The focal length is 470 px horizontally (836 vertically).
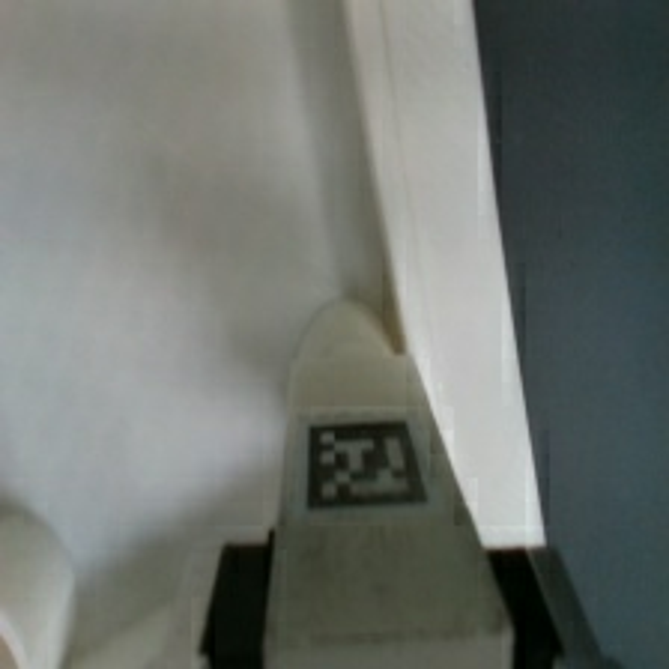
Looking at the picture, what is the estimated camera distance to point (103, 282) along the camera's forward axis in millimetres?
138

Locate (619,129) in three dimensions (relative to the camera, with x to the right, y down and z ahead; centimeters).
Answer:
(8.5, -3.4, 14.4)

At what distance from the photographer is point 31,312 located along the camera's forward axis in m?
0.139

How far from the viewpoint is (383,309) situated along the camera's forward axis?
14.1 centimetres

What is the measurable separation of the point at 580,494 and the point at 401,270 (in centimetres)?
9.1

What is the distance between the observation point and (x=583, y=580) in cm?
17.2

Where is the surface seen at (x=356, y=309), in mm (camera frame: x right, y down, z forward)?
(5, -3, 141)

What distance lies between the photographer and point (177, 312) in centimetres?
14.0

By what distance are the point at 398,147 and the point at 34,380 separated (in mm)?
115

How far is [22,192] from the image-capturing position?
0.133m

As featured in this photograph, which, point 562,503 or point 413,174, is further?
point 562,503

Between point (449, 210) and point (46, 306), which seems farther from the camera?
point (46, 306)

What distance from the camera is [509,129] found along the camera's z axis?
142 mm

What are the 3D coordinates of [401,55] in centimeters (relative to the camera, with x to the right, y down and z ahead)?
(1.5, -3.6, 11.0)

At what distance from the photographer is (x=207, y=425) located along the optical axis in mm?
147

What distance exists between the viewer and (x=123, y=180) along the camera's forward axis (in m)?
0.133

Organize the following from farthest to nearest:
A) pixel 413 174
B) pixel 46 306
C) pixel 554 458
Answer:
pixel 554 458, pixel 46 306, pixel 413 174

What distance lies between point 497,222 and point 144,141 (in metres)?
0.096

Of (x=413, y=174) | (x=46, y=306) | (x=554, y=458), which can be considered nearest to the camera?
(x=413, y=174)

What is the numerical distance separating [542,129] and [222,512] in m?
0.120

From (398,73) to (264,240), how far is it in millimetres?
49

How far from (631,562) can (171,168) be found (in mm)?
175

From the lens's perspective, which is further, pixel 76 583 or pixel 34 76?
pixel 76 583
